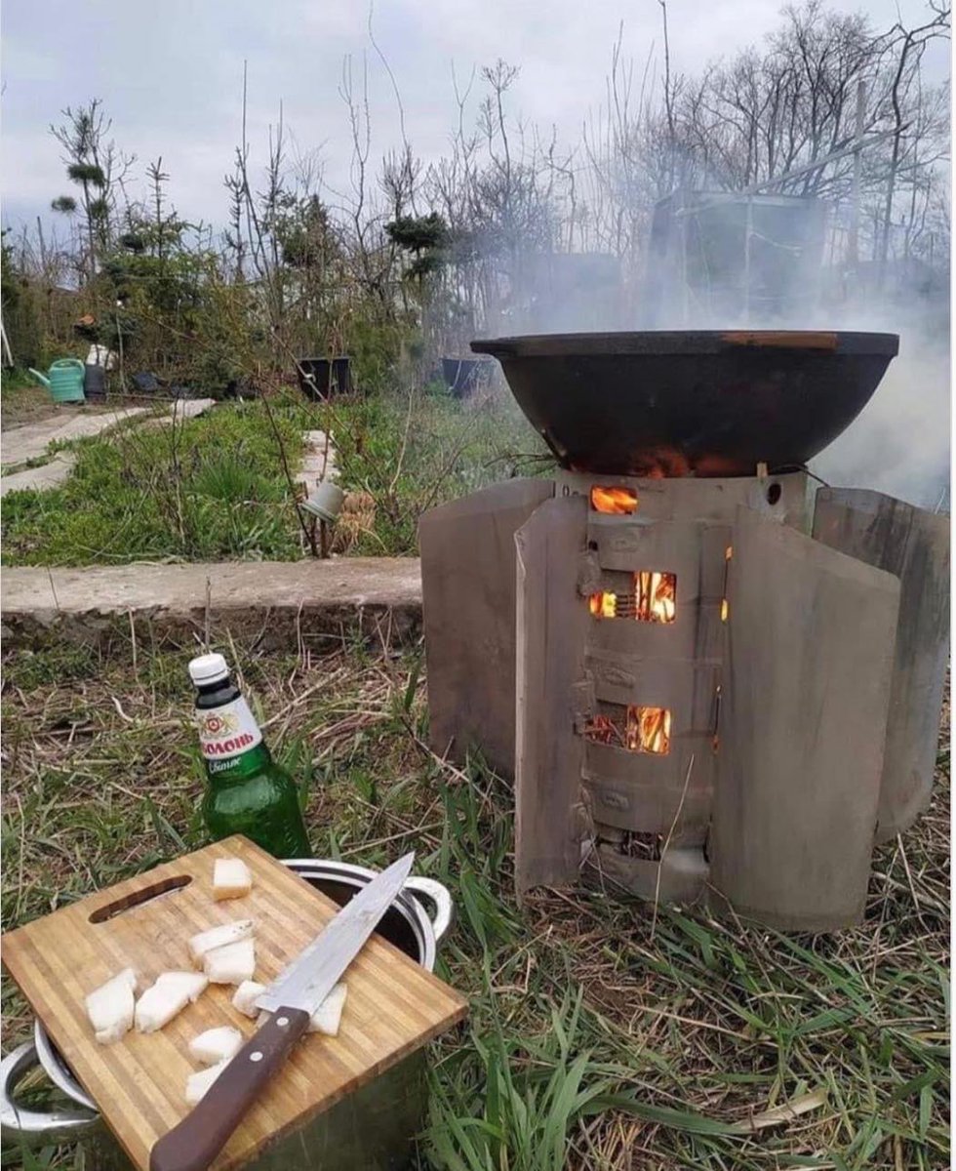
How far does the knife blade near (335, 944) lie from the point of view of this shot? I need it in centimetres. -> 71.2
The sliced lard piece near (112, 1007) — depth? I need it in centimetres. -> 67.6
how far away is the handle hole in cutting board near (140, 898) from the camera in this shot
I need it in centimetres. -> 80.7
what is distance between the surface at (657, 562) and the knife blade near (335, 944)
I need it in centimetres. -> 42.5
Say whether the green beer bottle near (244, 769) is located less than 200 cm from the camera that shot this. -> yes
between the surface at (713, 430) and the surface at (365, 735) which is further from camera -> surface at (365, 735)
